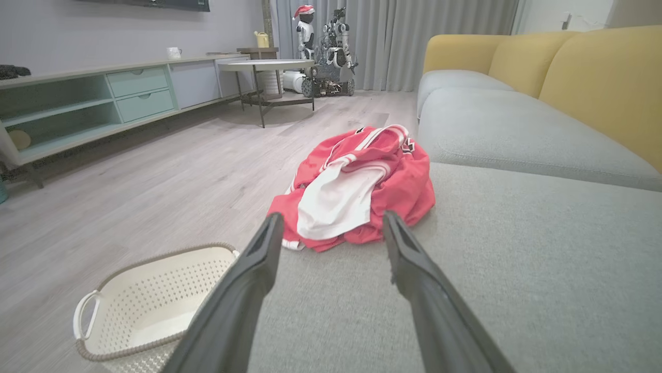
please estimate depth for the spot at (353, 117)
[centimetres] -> 230 centimetres
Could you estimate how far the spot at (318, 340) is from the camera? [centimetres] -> 22 centimetres
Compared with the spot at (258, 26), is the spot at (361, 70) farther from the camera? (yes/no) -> yes
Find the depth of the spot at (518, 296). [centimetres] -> 23 centimetres
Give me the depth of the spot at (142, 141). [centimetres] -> 182 centimetres
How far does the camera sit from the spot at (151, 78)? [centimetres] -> 167 centimetres
